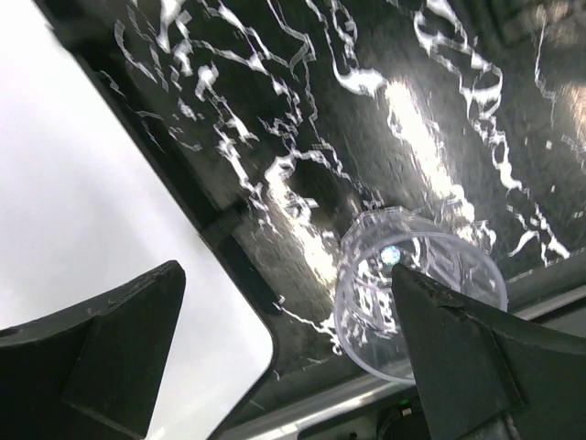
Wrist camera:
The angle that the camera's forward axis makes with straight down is 16°.
